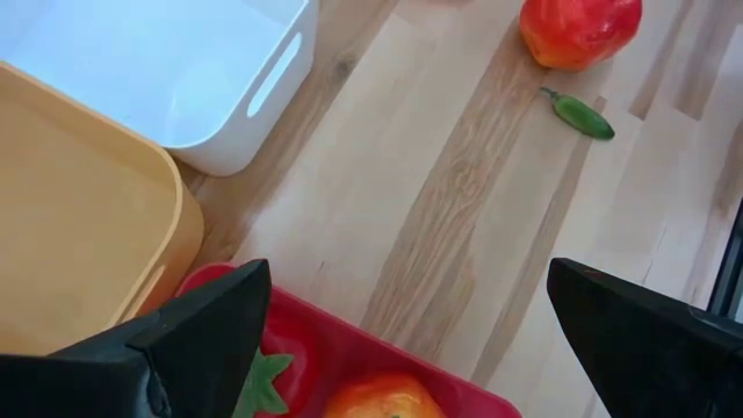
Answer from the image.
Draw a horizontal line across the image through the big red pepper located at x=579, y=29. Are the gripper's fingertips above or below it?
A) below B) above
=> A
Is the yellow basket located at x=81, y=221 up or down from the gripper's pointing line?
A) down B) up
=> A
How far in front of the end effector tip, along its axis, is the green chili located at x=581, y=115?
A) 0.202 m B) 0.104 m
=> A
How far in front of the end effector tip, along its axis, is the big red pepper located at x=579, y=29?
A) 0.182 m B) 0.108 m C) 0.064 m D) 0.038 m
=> A
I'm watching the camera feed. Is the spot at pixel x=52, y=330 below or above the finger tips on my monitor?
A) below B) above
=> A
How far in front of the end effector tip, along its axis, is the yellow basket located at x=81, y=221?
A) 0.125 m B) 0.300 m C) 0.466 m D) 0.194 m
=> A
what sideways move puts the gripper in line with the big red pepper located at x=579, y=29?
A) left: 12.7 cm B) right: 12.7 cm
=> B
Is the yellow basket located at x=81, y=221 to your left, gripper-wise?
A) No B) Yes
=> B
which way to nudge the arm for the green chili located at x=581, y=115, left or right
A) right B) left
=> A
